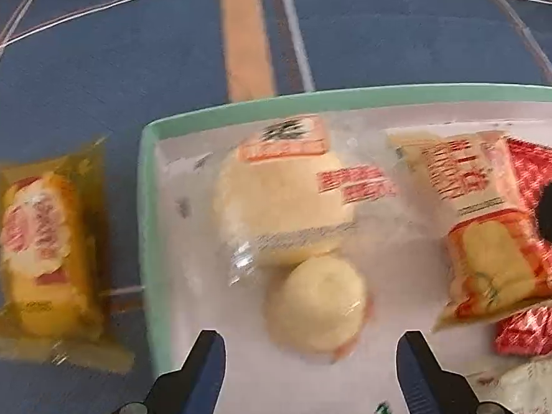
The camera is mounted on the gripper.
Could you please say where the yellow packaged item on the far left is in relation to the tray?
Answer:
It is outside the tray, to the left of it.
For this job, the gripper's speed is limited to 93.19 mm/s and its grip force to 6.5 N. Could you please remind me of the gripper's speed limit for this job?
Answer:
93.19 mm/s
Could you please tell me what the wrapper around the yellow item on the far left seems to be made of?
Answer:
Clear, thin plastic
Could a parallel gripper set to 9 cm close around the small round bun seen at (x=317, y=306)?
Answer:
yep
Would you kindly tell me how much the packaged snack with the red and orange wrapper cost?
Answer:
Sorry, the photo can't show its price.
